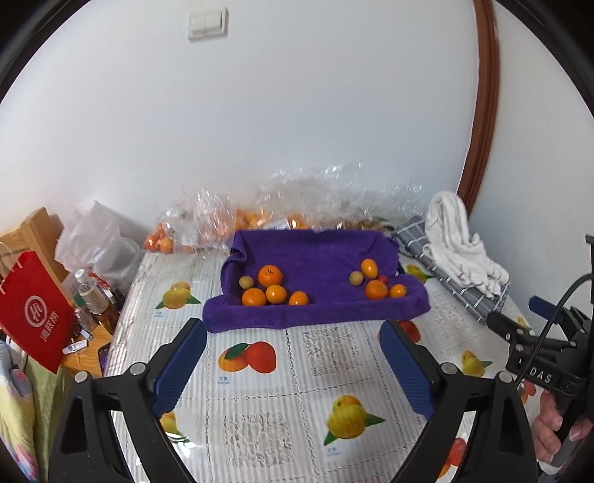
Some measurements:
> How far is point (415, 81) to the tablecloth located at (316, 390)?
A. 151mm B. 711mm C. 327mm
B
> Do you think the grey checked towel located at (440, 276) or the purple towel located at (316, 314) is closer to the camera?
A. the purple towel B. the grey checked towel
A
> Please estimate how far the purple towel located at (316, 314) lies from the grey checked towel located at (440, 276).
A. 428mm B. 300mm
B
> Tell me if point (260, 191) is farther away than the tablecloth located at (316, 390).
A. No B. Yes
B
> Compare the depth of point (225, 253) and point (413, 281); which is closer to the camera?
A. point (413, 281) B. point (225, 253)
A
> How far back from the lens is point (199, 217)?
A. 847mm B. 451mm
B
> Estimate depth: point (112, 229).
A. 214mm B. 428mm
B
